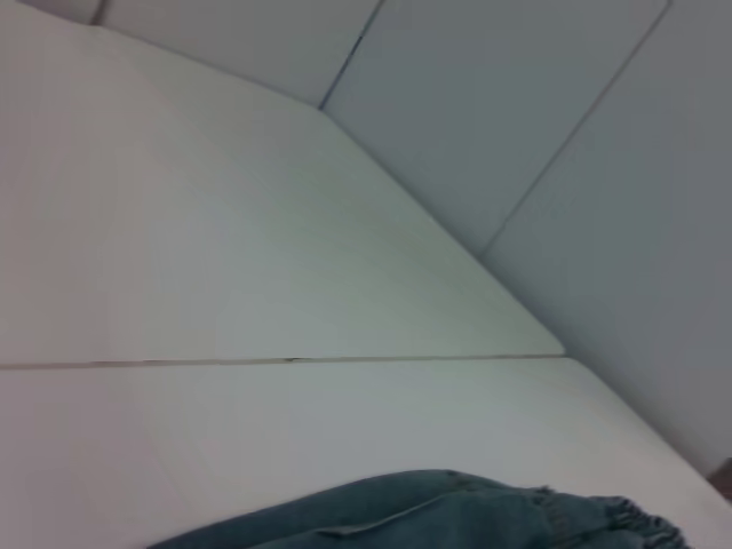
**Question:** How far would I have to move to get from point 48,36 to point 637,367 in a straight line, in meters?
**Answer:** 0.749 m

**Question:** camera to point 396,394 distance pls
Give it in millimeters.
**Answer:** 521 mm

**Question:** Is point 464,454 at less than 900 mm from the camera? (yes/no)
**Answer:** yes

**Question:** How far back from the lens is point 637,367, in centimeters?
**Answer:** 81.6 cm

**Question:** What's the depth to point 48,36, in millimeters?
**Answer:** 745 mm

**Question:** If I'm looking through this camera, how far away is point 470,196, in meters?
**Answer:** 0.978 m

